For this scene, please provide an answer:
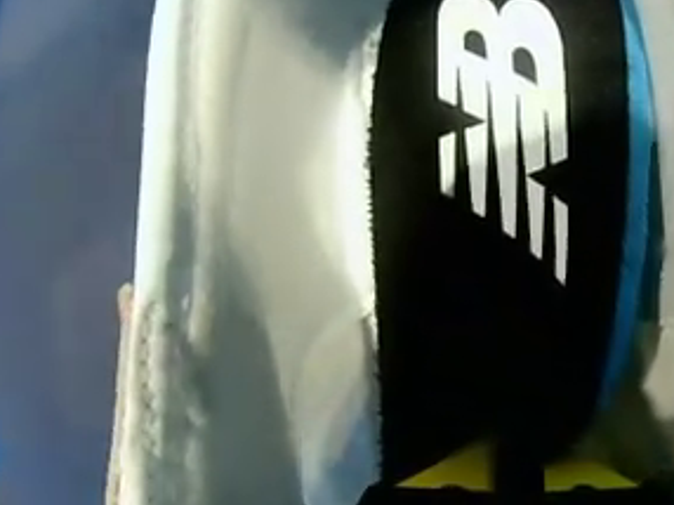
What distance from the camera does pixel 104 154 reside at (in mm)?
194

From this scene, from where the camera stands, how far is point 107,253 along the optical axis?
0.627 ft

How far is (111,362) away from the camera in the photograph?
0.191 meters

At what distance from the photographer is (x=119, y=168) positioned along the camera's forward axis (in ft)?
0.620

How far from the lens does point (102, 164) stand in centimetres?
19.4

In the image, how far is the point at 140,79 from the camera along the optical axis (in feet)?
0.612

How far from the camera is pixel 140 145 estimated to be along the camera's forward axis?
0.184 m
